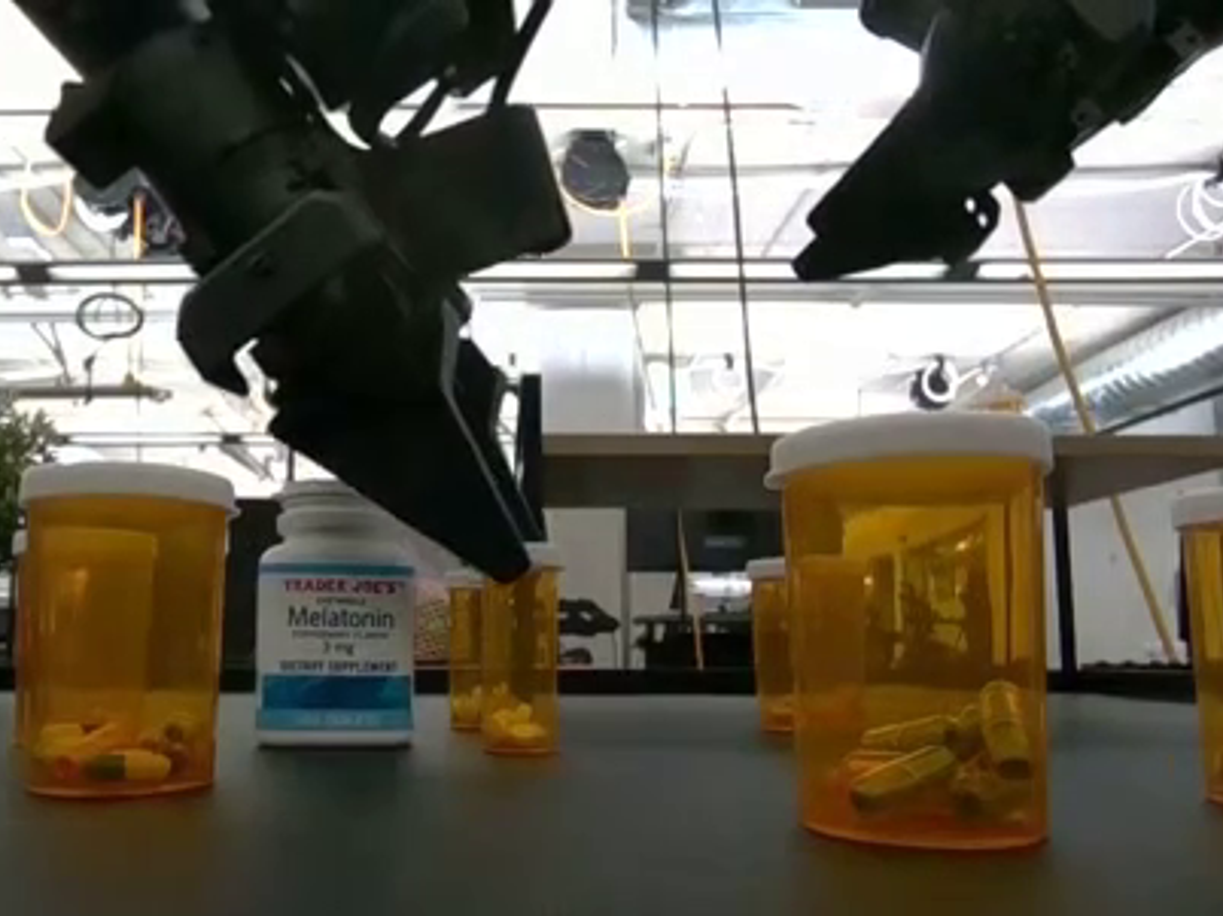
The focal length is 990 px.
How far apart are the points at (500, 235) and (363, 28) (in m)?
0.08
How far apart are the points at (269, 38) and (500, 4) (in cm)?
8.1
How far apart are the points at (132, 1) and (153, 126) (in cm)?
4.8
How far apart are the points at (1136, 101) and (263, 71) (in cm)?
32.6
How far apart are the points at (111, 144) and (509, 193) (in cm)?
14.6
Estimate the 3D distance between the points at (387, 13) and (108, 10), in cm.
9.2
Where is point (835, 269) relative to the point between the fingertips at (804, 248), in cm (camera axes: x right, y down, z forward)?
1.9, 0.3, 1.9
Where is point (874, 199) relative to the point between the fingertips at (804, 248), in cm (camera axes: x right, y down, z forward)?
1.5, -0.7, -3.5
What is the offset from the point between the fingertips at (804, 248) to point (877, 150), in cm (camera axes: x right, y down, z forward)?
1.5, -2.4, -3.7
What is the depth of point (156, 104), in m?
0.31
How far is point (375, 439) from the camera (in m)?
0.28
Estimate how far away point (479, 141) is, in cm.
29.3
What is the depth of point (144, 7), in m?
0.33
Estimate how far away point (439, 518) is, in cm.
27.9
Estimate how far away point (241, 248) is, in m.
0.23
